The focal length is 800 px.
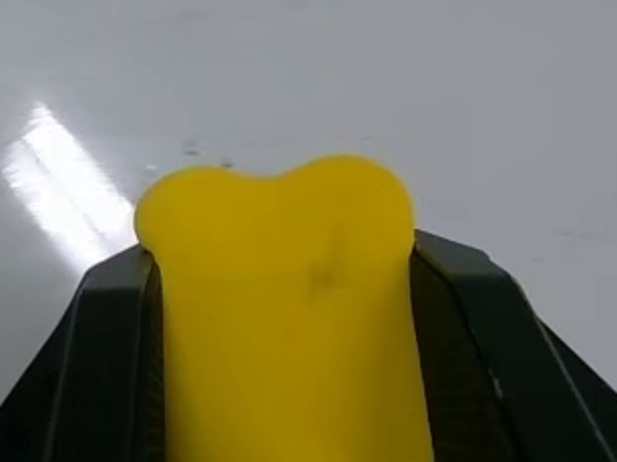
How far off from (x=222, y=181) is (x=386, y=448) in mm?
38

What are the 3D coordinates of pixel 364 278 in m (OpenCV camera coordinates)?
(0.006, 0.005, 0.095)

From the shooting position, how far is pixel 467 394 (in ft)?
0.247

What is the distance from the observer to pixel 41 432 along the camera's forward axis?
0.064 metres

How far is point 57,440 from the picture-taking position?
0.063 m

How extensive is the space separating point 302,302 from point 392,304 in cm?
1.0

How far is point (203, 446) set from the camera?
84 mm

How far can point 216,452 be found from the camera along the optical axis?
0.083m

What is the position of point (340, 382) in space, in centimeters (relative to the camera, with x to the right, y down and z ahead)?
(0.3, 1.6, 8.9)

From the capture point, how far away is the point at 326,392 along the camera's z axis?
0.289 feet

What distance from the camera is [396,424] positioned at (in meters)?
0.088

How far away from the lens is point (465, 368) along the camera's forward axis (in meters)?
0.076

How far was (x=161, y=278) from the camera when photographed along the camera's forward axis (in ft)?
0.304

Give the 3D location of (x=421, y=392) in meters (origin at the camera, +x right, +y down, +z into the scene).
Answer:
(0.012, 0.018, 0.090)
